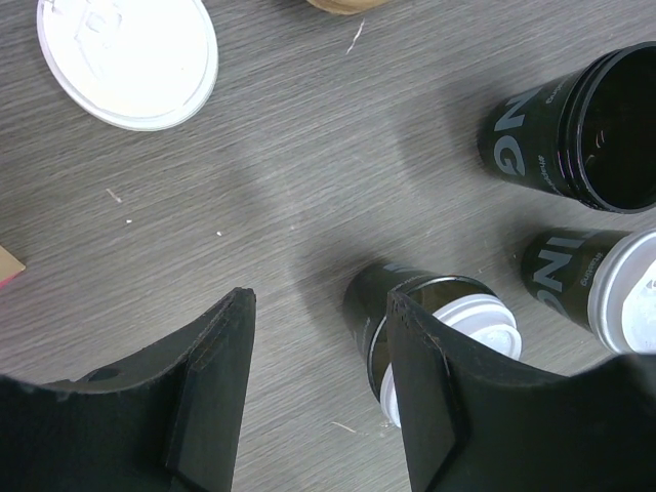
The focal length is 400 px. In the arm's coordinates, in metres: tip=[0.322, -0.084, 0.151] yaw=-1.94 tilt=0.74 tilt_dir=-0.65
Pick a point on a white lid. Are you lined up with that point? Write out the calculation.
White lid: at (137, 62)
Spot straight below the gripper: (272, 241)
Gap right in the image ~ -0.073 m
Gap up in the image ~ 0.105 m
Image right, in the arm's axes = (cos(yaw), sin(yaw)) = (cos(-1.94), sin(-1.94)) = (-0.361, -0.933)
Image up, in the arm's axes = (-sin(yaw), cos(yaw)) = (0.933, -0.361)
Move = gap right * image right + gap up * image up = -0.073 * (-0.361, -0.933) + 0.105 * (0.933, -0.361) = (0.124, 0.030) m
Target = tip + move = (0.322, -0.084) + (0.124, 0.030) = (0.446, -0.054) m
Length of the move = sqrt(0.124**2 + 0.030**2) = 0.128 m
Lined up (within 0.02 m)? 0.128 >= 0.02, so no
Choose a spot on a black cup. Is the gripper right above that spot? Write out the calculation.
Black cup: at (572, 137)
Spot straight below the gripper: (272, 241)
Gap right in the image ~ 0.142 m
Gap up in the image ~ 0.065 m
Image right, in the arm's axes = (cos(yaw), sin(yaw)) = (cos(-1.94), sin(-1.94)) = (-0.361, -0.933)
Image up, in the arm's axes = (-sin(yaw), cos(yaw)) = (0.933, -0.361)
Move = gap right * image right + gap up * image up = 0.142 * (-0.361, -0.933) + 0.065 * (0.933, -0.361) = (0.009, -0.156) m
Target = tip + move = (0.322, -0.084) + (0.009, -0.156) = (0.331, -0.240) m
Length of the move = sqrt(0.009**2 + (-0.156)**2) = 0.156 m
Lined up (within 0.02 m)? 0.156 >= 0.02, so no
